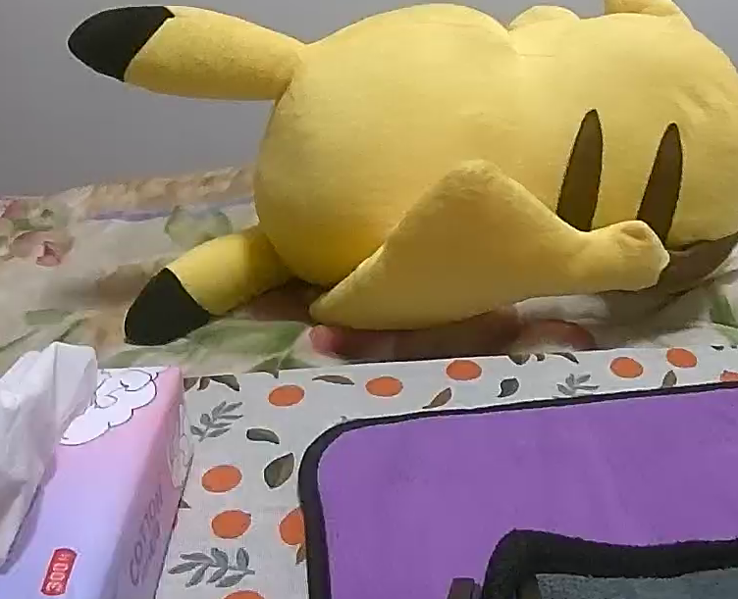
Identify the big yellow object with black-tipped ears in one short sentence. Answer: It is a Pikachu plush toy lying on its side.
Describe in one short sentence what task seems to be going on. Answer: No clear task can be made out, as the camera just views a tabletop scene with nothing visibly being handled.
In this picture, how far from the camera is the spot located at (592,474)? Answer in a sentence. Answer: Along the camera's viewing axis, the spot located at (592,474) is 32.9 centimeters out.
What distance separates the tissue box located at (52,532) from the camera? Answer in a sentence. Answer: The image puts the tissue box located at (52,532) at a depth of 23.4 centimeters.
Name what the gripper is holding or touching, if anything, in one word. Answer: Nothing
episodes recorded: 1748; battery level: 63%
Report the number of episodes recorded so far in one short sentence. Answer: So far, 1748 episodes have been recorded.
